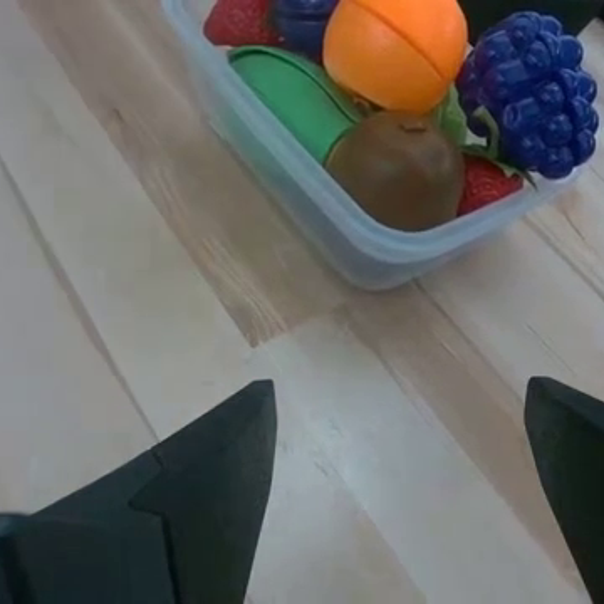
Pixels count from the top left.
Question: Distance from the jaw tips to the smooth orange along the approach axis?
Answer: approx. 11.0 cm

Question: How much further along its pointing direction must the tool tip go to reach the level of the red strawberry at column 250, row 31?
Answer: approx. 16.8 cm

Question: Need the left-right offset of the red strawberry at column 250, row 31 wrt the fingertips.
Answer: left 5.5 cm

